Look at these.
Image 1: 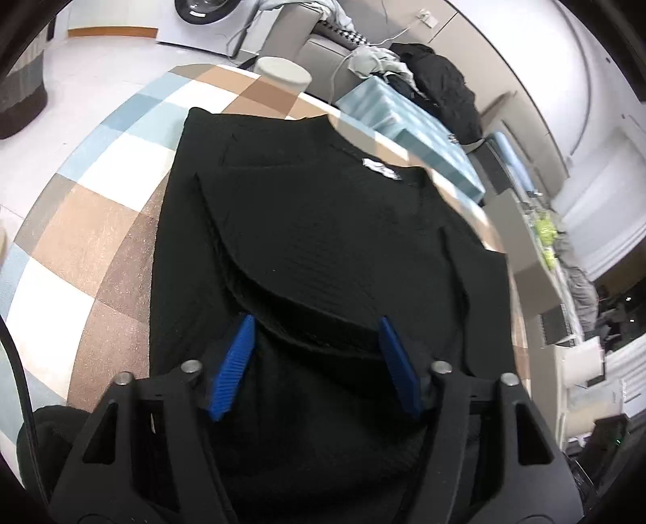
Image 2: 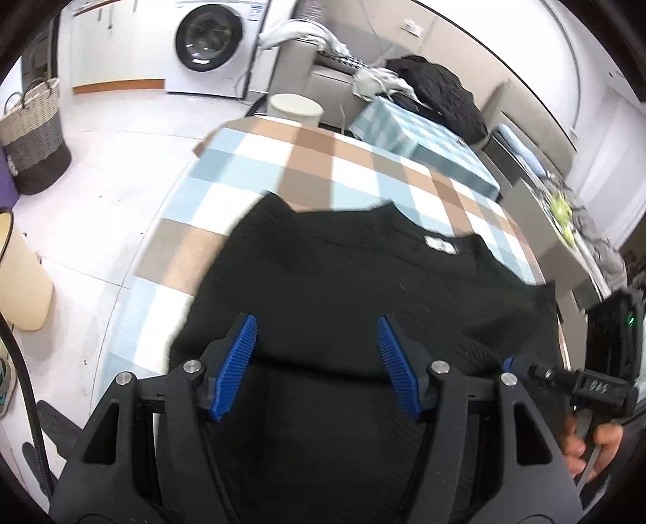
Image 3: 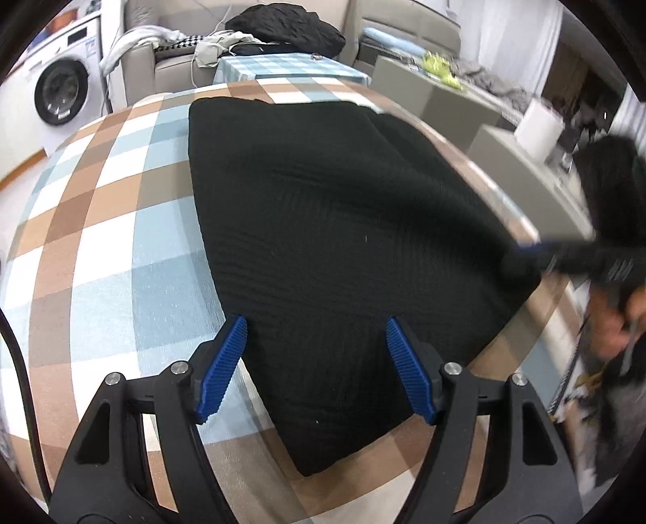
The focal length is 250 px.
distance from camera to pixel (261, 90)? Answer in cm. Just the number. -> 39.4
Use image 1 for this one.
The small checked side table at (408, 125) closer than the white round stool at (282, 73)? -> Yes.
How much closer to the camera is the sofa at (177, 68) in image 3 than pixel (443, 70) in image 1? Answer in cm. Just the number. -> 15.5
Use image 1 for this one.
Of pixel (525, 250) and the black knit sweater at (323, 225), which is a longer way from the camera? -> pixel (525, 250)
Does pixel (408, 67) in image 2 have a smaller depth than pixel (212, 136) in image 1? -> No.
